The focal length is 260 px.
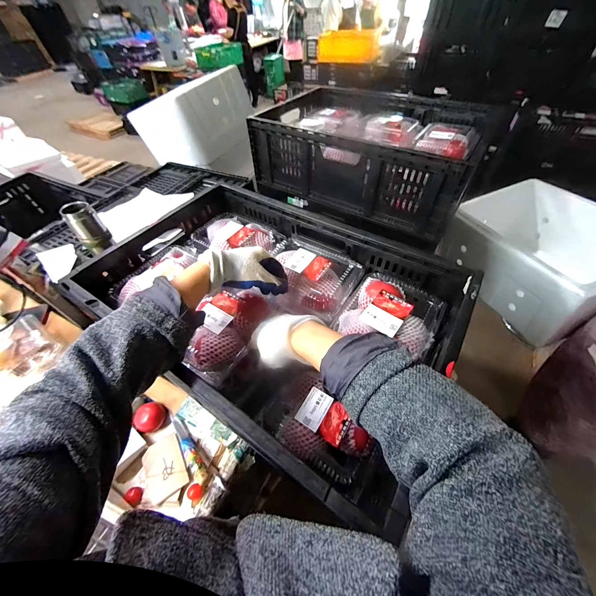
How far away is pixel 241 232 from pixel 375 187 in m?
0.35

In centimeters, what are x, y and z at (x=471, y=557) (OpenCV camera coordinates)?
(10.2, 15.3, 15.1)

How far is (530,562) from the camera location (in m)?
0.14

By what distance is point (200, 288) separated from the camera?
364mm

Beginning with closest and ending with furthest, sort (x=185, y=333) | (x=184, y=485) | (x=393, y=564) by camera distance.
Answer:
1. (x=393, y=564)
2. (x=185, y=333)
3. (x=184, y=485)

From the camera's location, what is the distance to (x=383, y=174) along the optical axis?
609 millimetres

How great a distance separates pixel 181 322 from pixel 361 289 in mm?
314

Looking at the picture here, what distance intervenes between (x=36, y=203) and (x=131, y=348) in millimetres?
1391

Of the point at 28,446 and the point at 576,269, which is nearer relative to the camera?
the point at 28,446

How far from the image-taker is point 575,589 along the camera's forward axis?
14.1 cm

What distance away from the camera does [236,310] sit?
452 millimetres

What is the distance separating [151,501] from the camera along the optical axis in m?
0.49

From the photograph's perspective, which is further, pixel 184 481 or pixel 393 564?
pixel 184 481

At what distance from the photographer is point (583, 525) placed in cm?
113.0

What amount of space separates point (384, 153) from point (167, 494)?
2.714ft

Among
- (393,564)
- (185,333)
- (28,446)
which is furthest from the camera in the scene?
(185,333)

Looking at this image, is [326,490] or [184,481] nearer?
[326,490]

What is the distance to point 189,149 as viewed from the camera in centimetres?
115.8

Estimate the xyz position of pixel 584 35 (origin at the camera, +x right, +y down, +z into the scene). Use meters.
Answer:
(1.364, -1.247, 1.223)

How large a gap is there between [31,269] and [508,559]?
876 millimetres

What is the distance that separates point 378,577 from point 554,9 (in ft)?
7.23

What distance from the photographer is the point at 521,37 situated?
4.340 ft

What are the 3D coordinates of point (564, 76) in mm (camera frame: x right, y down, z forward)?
(1375, -1140, 1326)
